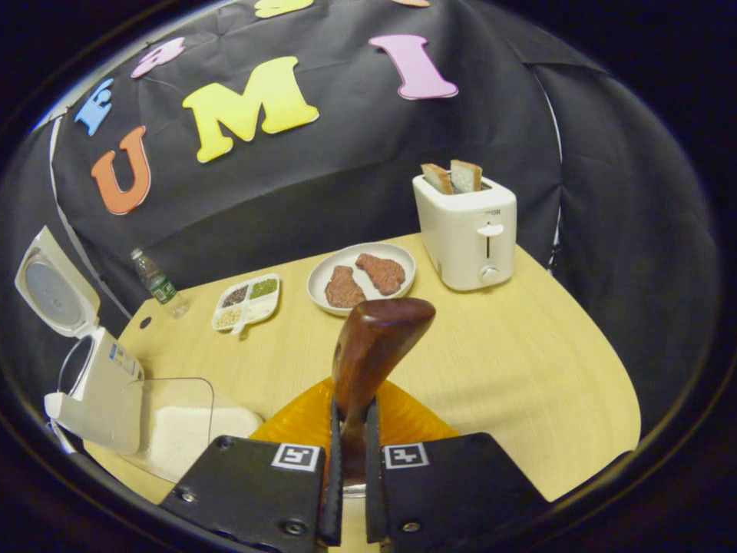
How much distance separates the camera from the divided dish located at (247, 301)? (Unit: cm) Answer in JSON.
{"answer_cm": 49.0}
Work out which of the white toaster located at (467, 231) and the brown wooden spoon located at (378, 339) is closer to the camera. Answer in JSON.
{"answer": "brown wooden spoon"}
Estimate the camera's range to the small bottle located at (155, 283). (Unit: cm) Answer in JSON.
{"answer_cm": 44.5}
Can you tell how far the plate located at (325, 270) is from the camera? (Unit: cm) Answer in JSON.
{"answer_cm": 51.5}
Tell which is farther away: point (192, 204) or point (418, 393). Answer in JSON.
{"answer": "point (192, 204)"}
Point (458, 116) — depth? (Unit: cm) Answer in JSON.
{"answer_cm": 51.3}
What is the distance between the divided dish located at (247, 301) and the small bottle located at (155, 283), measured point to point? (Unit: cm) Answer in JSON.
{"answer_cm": 27.2}
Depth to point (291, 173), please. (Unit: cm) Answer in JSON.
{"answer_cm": 57.5}
